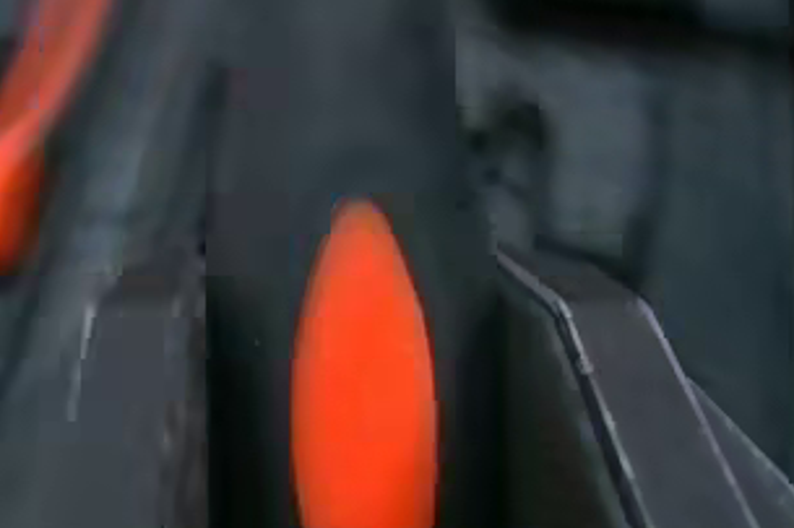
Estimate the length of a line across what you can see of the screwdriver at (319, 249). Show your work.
Actual size ~ 2.2 cm
Endpoints: (208, 251), (487, 247)
Size in pixels = sqrt((487 - 208)**2 + (251 - 247)**2) = 279 px
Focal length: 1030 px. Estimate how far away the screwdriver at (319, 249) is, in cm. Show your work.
Distance = focal length * actual size / size in pixels = 1030 * 2.2 / 279 = 8.1 cm
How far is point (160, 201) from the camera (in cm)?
20.7
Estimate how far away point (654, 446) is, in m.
0.062
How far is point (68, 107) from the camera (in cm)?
21.8
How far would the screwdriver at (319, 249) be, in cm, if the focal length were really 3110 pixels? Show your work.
Distance = focal length * actual size / size in pixels = 3110 * 2.2 / 279 = 24.5 cm
